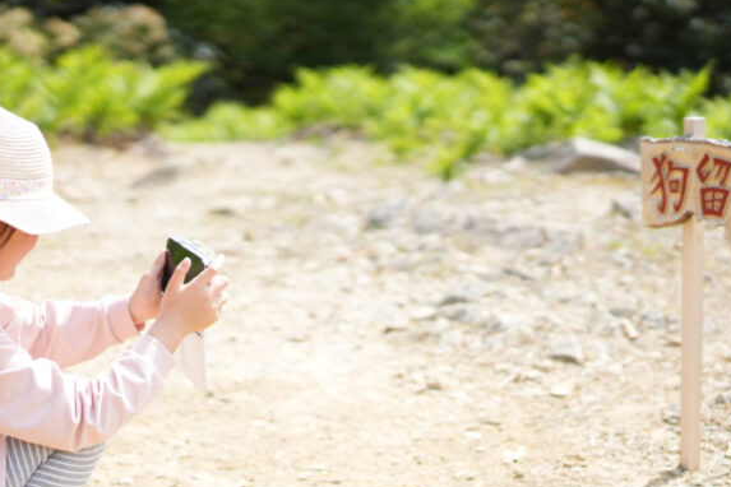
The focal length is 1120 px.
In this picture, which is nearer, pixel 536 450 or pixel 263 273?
pixel 536 450

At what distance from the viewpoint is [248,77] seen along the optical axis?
14.4 meters

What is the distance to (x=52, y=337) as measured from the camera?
2722mm

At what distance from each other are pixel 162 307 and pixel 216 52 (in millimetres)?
12115

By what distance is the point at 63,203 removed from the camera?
241 cm

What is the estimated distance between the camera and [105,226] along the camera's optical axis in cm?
669

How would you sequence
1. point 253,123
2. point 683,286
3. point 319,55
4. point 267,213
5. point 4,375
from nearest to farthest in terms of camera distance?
1. point 4,375
2. point 683,286
3. point 267,213
4. point 253,123
5. point 319,55

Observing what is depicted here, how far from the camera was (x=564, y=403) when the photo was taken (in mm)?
4216

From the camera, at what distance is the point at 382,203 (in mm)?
6905

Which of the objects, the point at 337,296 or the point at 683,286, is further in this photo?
the point at 337,296

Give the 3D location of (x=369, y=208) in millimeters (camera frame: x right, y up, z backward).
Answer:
(23, 216, -6981)

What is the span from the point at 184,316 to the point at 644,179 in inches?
70.4

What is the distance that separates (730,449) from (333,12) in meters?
10.9

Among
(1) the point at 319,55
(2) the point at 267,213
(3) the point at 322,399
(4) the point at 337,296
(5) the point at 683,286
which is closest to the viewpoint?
(5) the point at 683,286

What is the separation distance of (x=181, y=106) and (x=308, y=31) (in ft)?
6.35

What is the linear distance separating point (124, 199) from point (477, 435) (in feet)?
13.2

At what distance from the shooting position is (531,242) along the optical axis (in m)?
5.99

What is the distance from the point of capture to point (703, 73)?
24.4 ft

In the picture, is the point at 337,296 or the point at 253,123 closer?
the point at 337,296

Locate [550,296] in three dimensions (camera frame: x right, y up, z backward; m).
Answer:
(0.88, -0.25, -5.31)

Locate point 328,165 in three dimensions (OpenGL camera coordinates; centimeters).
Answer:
(-28, 58, -837)

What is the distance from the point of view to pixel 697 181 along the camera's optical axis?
11.2 ft

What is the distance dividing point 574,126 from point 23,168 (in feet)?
19.0
